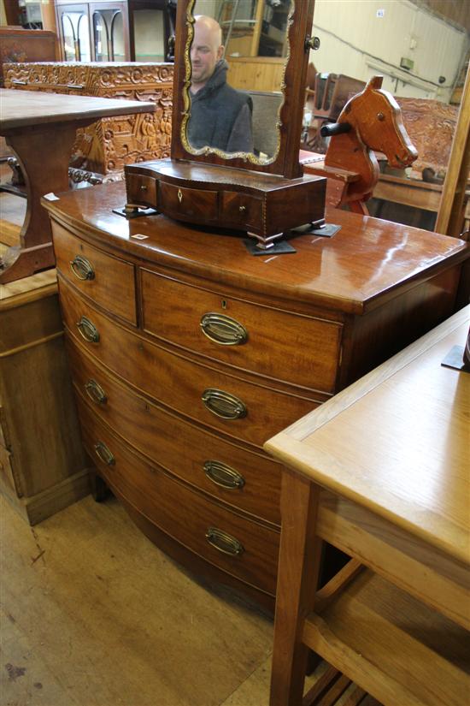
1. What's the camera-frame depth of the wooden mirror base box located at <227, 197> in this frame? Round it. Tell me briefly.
That's 1.9 meters.
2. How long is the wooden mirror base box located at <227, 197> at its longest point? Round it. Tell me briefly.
It comes to about 0.5 meters.
